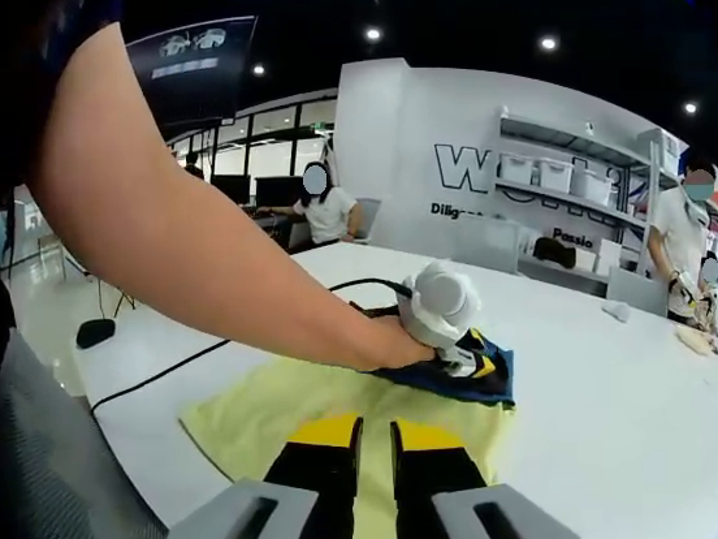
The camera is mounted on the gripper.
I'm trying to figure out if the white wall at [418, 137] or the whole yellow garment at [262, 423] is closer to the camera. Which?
whole yellow garment

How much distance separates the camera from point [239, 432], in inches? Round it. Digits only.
9

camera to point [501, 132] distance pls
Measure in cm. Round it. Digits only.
206

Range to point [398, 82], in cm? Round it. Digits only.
230

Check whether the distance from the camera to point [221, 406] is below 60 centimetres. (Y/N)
Y

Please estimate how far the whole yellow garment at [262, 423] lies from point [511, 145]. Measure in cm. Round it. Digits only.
284

